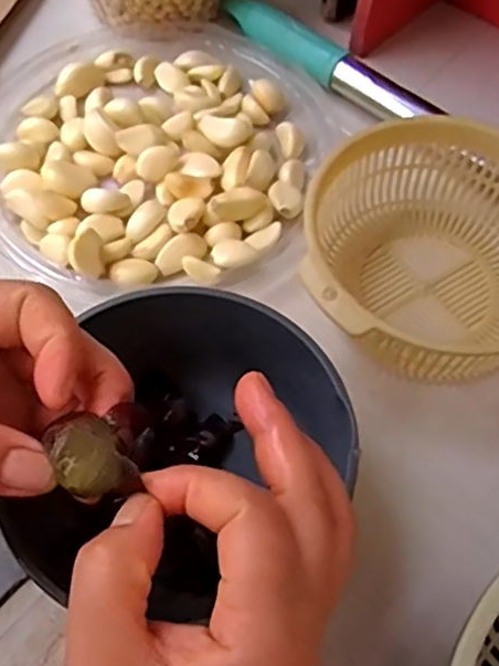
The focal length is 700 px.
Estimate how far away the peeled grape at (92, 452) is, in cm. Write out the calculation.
Opposite edges: (71, 414), (102, 499)
True span ≈ 2.8 cm
Span in pixels = sqrt((102 - 71)^2 + (499 - 414)^2) = 90 px
Depth = focal length * true span / span in pixels = 700 * 2.8 / 90 = 21.8 cm
